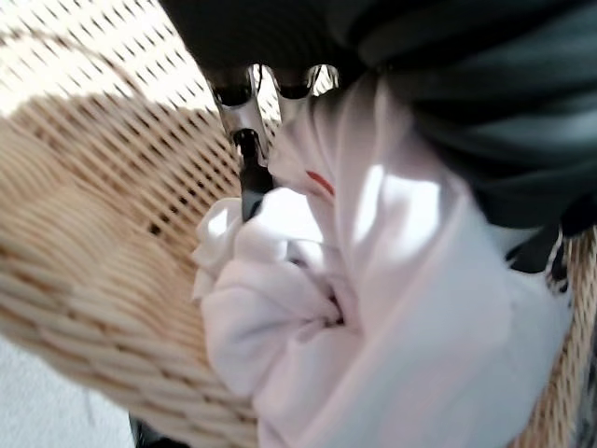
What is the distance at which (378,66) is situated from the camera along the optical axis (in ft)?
0.202

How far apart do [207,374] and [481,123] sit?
11.0cm

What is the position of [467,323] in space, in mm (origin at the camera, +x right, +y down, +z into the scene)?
(36, 18, 65)

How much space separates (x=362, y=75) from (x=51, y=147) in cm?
19.0

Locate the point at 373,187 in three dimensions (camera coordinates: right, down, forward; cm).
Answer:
(1.6, -1.3, 6.9)

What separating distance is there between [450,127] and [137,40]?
0.695 feet

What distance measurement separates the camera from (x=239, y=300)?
0.085 meters

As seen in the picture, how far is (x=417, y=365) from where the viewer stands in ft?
0.215

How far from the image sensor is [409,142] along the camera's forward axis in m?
0.066

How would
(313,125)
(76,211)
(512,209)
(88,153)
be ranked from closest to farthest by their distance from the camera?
(512,209), (313,125), (76,211), (88,153)

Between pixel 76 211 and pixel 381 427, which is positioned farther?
pixel 76 211

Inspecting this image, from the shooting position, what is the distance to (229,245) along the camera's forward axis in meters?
0.140

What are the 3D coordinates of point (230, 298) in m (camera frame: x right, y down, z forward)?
(-0.022, 0.017, 0.087)

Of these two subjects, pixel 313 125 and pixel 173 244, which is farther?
pixel 173 244

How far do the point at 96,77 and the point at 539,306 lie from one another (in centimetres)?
24.5

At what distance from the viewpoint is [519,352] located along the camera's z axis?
0.072 metres

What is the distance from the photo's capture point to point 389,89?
2.54 inches

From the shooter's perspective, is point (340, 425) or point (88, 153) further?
point (88, 153)

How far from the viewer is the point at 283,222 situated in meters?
0.089

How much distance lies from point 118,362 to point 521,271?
124mm

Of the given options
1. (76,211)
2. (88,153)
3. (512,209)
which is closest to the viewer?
(512,209)

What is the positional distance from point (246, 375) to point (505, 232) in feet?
0.259

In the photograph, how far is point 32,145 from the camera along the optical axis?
153mm
